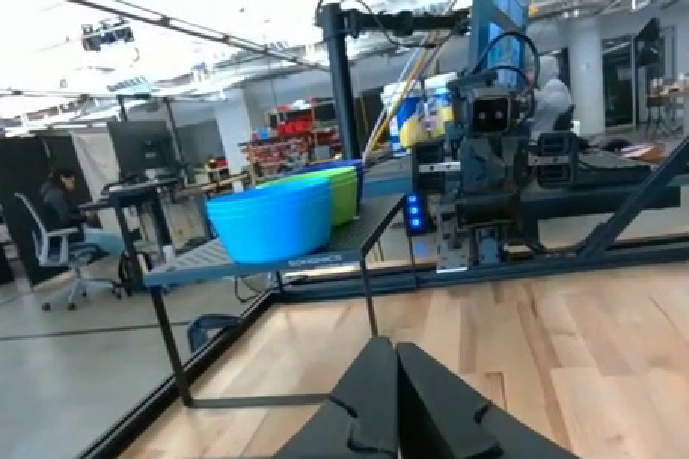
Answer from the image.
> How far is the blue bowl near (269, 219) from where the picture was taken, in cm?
42.8 cm
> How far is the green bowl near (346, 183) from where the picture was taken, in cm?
53.7 cm
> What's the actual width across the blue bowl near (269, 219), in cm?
6.9 cm
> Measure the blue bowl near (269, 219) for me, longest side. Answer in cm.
10.4 cm
